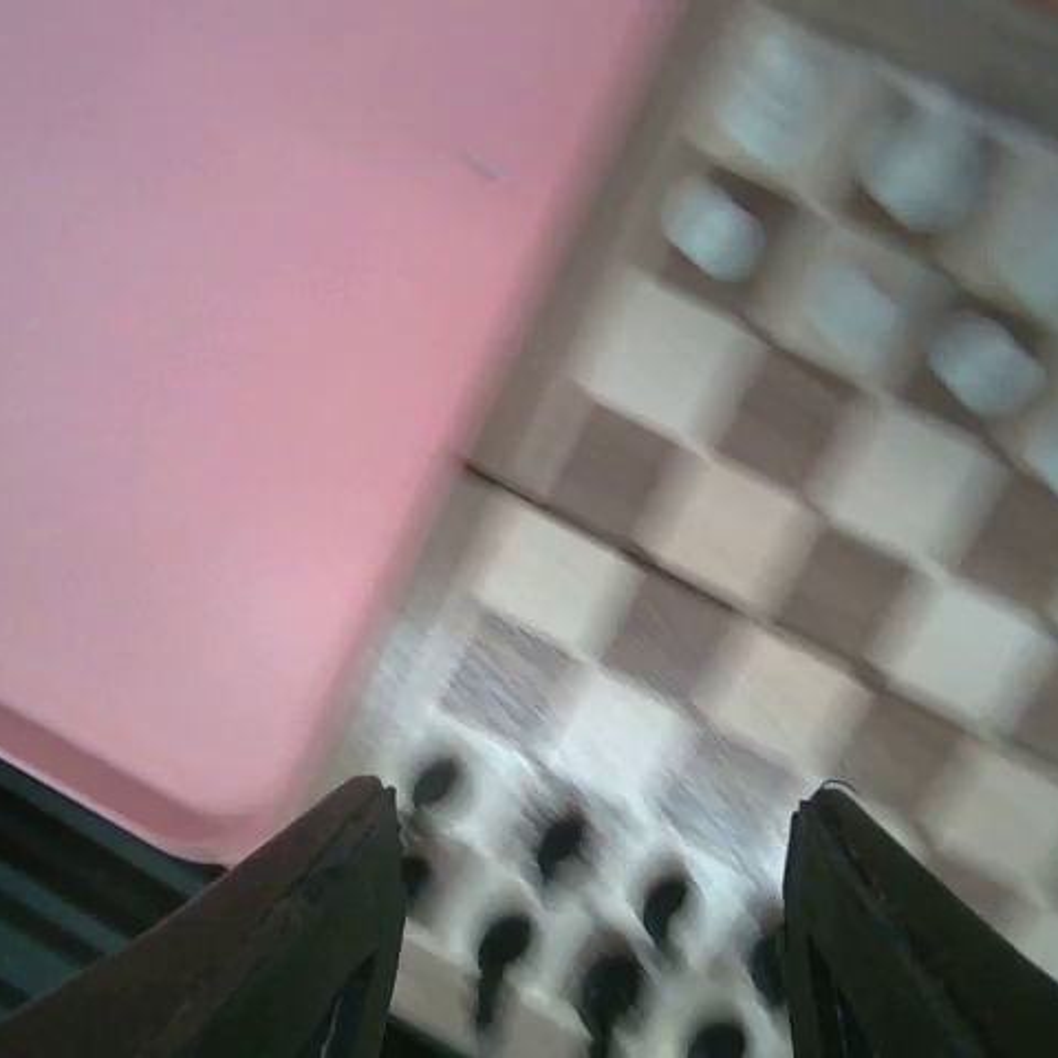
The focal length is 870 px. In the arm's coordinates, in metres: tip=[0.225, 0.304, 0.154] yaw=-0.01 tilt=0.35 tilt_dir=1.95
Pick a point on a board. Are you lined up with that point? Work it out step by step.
Board: pixel (812, 574)
Going straight down, the gripper lands at: (669, 608)
Gap right in the picture ≈ 0.034 m
Gap up in the picture ≈ 0.008 m
Picture right, in the arm's axes = (cos(yaw), sin(yaw)) = (cos(-0.01), sin(-0.01)) = (1.000, -0.010)
Picture up, in the arm's axes = (-sin(yaw), cos(yaw)) = (0.010, 1.000)
Move = gap right × picture right + gap up × picture up = 0.034 × (1.000, -0.010) + 0.008 × (0.010, 1.000) = (0.034, 0.008) m
Target = tip + move = (0.225, 0.304) + (0.034, 0.008) = (0.259, 0.312) m
Distance to move = √(0.034² + 0.008²) = 0.035 m
Lined up (within 0.02 m)? 0.035 ≥ 0.02, so no
